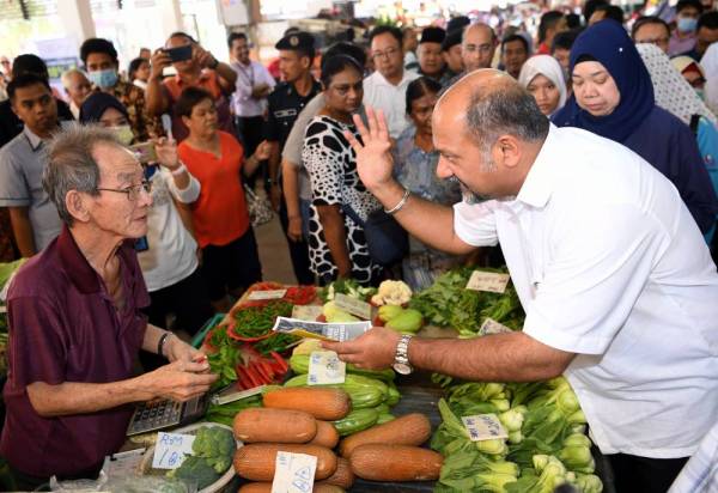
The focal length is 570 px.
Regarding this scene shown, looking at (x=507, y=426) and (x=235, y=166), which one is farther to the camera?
(x=235, y=166)

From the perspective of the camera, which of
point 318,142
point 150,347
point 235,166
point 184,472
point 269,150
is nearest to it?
point 184,472

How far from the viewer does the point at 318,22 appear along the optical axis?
12781 millimetres

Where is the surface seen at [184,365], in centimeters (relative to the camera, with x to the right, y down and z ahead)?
(-59, 40, 192)

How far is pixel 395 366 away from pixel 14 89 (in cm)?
339

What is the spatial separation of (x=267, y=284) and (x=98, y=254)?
1.19 m

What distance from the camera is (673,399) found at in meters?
1.75

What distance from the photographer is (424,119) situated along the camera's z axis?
3.47m

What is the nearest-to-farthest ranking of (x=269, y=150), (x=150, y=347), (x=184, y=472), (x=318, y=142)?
(x=184, y=472), (x=150, y=347), (x=318, y=142), (x=269, y=150)

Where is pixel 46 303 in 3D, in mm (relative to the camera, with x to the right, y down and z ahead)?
(-1019, 185, 1851)

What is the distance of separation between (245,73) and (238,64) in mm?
168

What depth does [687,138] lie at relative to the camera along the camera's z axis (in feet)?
9.07

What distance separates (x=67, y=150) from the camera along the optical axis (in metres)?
2.00

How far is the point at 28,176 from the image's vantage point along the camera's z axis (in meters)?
3.65

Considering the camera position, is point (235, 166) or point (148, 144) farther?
point (235, 166)

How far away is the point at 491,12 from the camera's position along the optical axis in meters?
21.1

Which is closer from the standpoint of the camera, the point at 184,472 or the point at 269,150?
the point at 184,472

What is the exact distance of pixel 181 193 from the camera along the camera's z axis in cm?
374

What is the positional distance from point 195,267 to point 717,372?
2953 mm

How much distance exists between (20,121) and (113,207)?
3.73 metres

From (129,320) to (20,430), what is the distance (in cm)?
53

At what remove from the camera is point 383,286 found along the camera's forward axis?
2838 mm

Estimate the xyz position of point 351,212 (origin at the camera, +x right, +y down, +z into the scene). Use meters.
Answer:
(-0.05, -0.21, 3.43)
